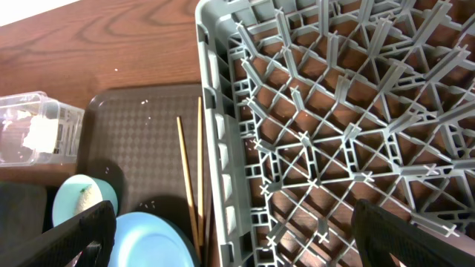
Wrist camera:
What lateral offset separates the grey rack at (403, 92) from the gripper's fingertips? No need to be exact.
21 cm right
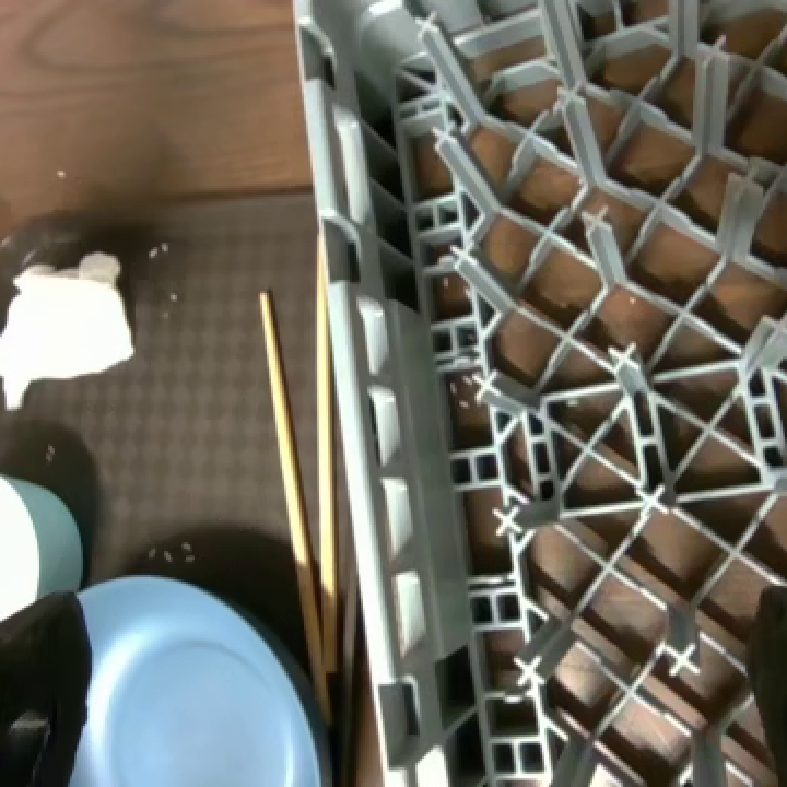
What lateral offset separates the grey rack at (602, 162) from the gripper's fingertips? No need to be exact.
8 cm right
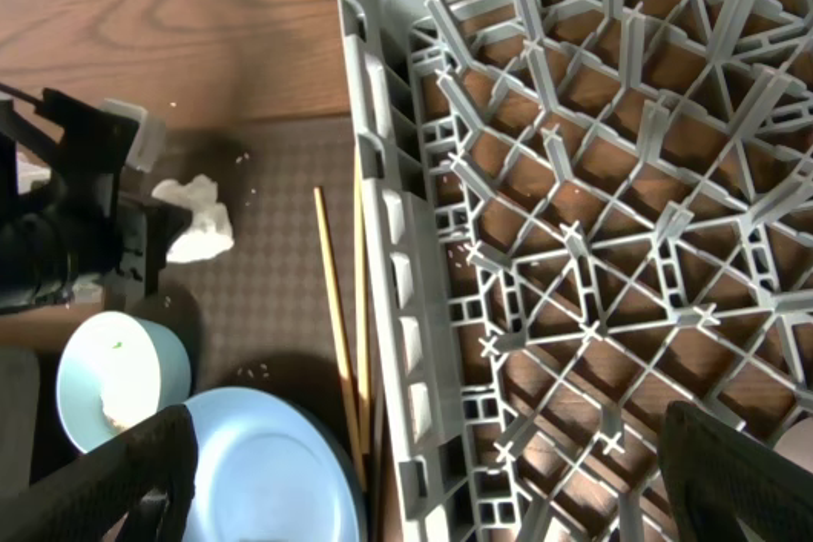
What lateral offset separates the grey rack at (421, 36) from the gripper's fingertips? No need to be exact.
1 cm left
